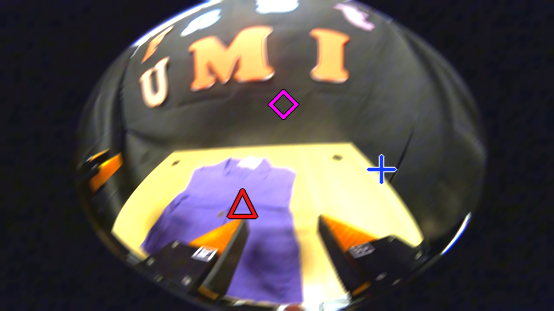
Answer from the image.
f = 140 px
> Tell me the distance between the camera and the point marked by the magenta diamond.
Around 549 millimetres.
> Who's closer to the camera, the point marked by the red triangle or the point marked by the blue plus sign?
The point marked by the red triangle.
